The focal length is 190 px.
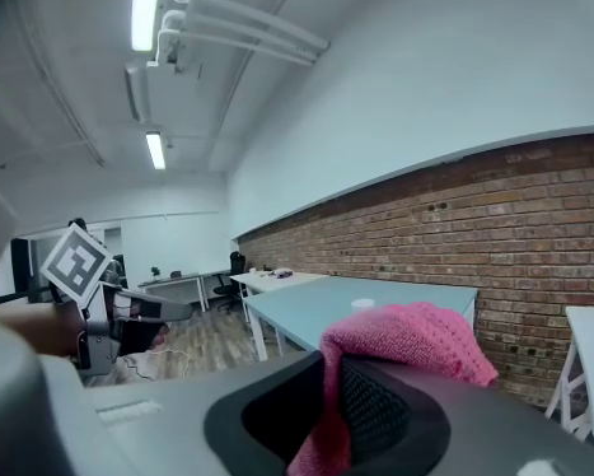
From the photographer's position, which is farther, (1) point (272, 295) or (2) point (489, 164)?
(1) point (272, 295)

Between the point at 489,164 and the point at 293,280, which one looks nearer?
the point at 489,164

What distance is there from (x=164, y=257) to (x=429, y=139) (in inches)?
205.45

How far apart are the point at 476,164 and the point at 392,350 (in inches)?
42.06

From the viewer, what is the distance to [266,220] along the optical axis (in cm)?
268.1

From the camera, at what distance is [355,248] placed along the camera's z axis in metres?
1.426

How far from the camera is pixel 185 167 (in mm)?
4544

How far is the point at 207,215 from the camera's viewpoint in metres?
4.856

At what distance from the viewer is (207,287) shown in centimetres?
446.7

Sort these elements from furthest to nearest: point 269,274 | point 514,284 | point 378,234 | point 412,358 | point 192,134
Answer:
point 192,134 → point 269,274 → point 378,234 → point 514,284 → point 412,358

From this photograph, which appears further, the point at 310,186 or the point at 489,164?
the point at 310,186

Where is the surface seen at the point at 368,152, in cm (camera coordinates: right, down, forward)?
(42.3, -54.4, 110.3)

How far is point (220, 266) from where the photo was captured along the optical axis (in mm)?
4771

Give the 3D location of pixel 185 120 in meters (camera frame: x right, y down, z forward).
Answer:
(-1.912, -1.958, 2.886)

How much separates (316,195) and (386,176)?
69.4 centimetres

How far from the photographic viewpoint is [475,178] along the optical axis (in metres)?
0.669

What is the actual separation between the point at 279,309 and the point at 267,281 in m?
0.947

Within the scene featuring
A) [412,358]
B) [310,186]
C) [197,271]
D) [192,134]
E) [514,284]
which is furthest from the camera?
[197,271]

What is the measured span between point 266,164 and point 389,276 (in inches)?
84.53

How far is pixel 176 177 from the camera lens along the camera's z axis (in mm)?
4594

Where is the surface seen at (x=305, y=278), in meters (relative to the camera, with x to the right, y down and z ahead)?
(0.080, 0.382, 1.819)

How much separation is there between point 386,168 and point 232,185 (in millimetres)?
4213

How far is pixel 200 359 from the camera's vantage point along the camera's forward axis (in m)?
1.965
